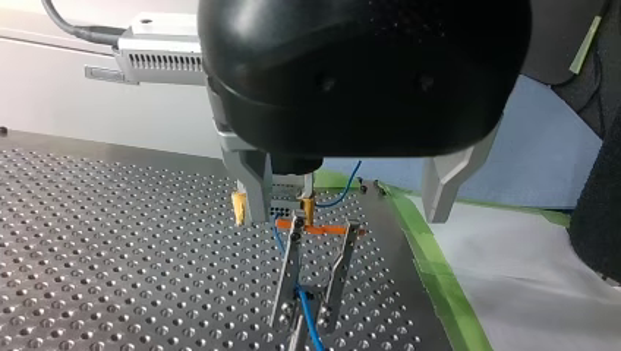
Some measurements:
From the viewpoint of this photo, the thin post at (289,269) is 20.0 centimeters away.
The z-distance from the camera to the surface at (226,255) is 44.5 centimeters.
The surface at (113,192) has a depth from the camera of 51.4 centimeters.
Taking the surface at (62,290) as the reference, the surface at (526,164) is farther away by 48.3 centimeters.
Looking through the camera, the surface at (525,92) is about 102.7 centimeters away.
